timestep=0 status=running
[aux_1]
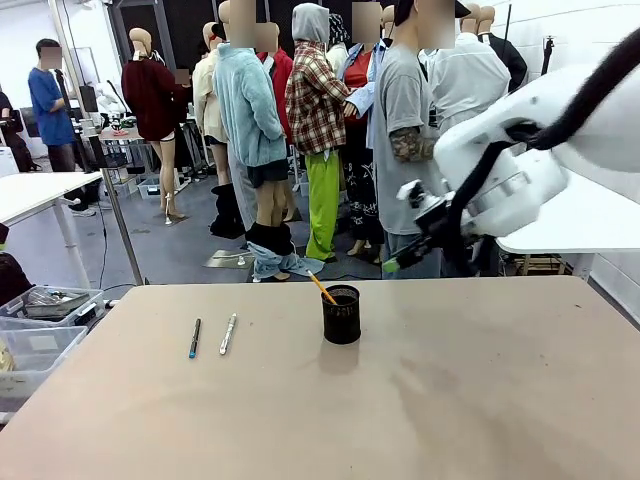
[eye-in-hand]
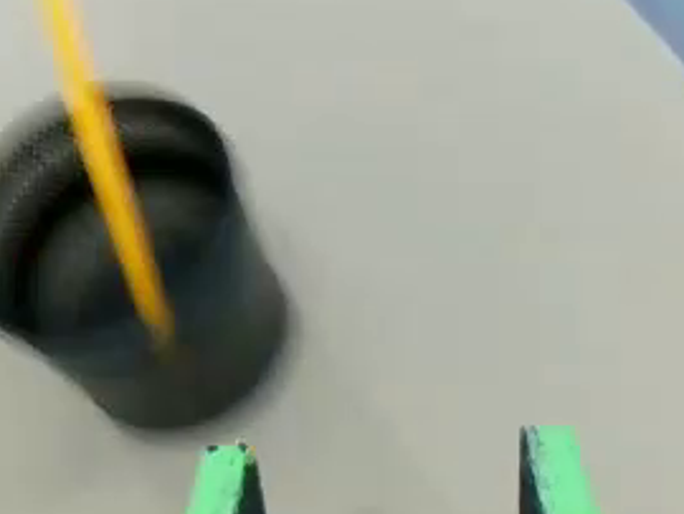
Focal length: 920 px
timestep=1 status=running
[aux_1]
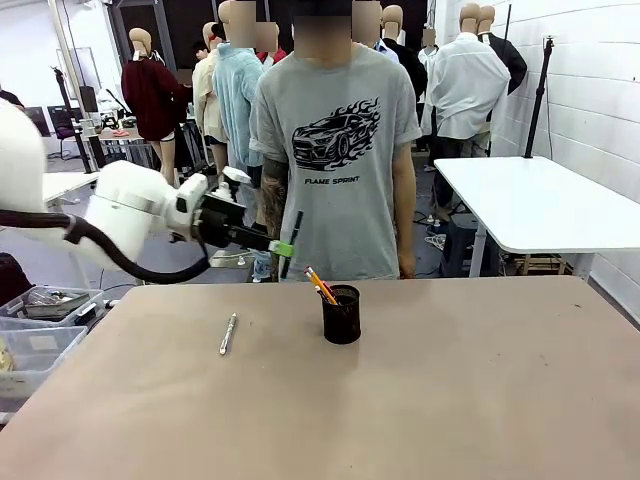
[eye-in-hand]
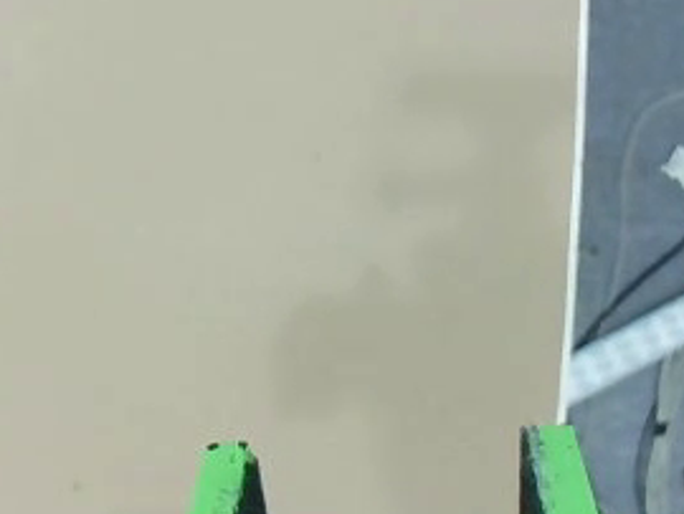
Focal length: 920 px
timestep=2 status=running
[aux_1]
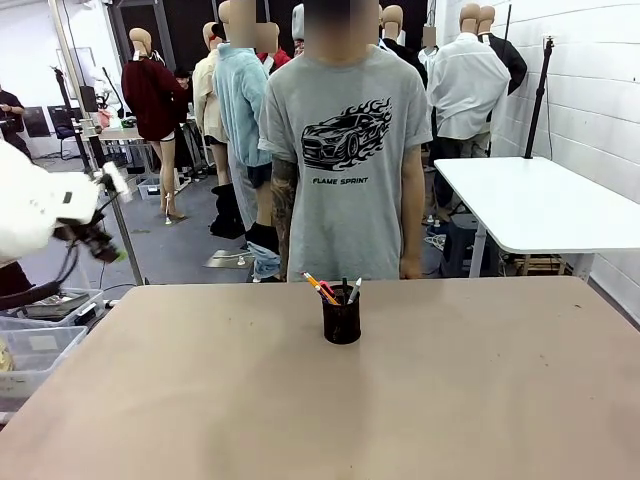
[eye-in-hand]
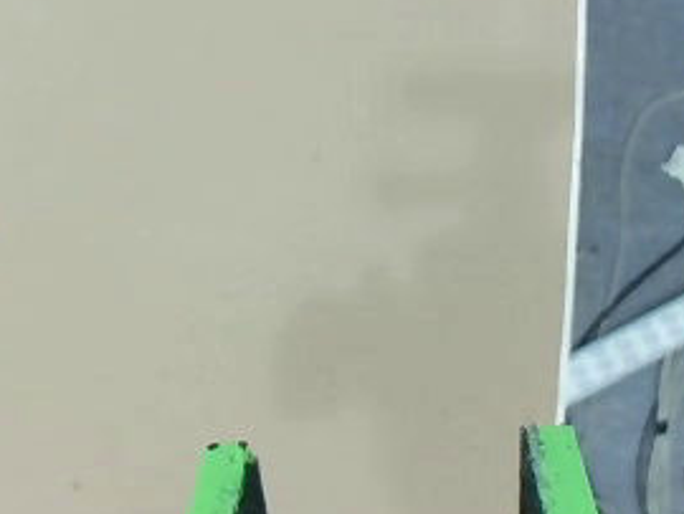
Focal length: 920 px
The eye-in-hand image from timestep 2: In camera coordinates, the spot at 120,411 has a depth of 338 mm.
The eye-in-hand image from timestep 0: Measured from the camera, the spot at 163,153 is 278 mm away.
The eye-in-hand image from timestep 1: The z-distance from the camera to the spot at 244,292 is 334 mm.
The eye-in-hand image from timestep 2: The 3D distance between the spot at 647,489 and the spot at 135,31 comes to 1167 mm.
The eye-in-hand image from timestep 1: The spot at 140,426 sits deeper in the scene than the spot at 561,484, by 217 mm.
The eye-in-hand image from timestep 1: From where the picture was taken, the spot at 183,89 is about 327 mm away.
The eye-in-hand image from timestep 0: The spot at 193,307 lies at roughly 252 mm from the camera.
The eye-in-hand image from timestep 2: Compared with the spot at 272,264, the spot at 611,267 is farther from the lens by 917 mm.
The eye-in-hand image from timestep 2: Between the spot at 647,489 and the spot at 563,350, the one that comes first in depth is the spot at 563,350.
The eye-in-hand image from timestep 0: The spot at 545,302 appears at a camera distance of 321 mm.
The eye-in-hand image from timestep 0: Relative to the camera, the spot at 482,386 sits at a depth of 311 mm.
